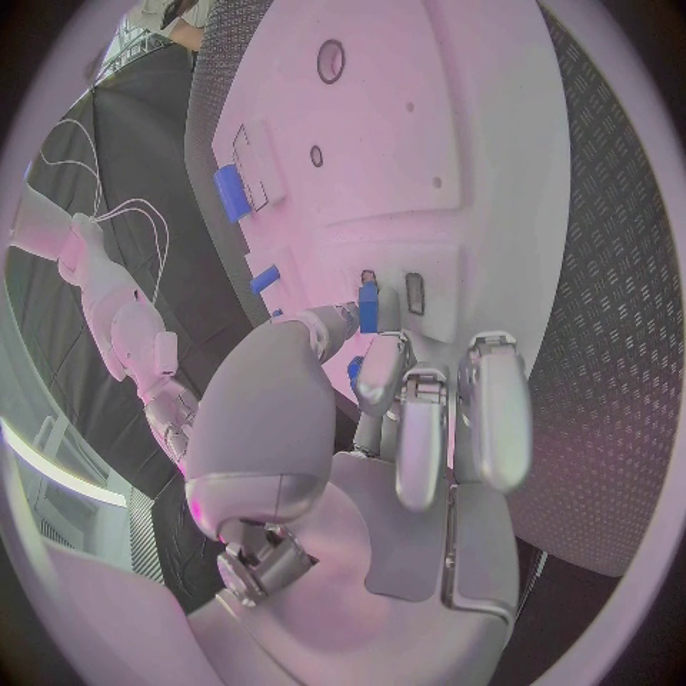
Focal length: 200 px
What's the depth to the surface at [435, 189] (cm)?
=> Approx. 7.3 centimeters.
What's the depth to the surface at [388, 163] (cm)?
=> Approx. 8.1 centimeters.
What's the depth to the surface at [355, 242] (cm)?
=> Approx. 13.3 centimeters.
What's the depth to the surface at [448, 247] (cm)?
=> Approx. 8.6 centimeters.
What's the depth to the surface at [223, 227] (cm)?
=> Approx. 36.5 centimeters.
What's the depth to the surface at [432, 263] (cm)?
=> Approx. 9.6 centimeters.
